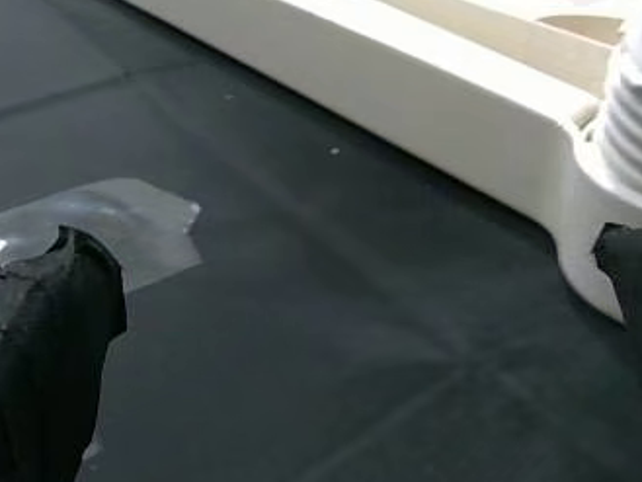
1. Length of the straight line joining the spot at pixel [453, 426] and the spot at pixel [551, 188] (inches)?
2.9 inches
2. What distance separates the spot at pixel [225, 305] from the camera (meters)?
0.198 meters
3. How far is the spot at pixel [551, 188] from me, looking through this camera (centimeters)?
20.8 centimeters
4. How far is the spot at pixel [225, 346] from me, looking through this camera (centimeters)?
18.6 centimeters
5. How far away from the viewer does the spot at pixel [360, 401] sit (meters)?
0.173 meters
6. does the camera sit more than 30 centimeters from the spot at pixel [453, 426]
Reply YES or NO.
NO
